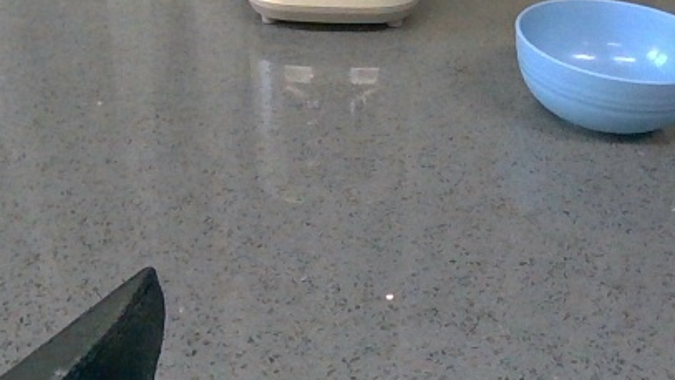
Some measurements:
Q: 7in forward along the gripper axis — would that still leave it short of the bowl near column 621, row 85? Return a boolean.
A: True
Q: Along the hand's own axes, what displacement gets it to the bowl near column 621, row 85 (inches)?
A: Right 5.3in, down 3.4in and forward 10.6in.
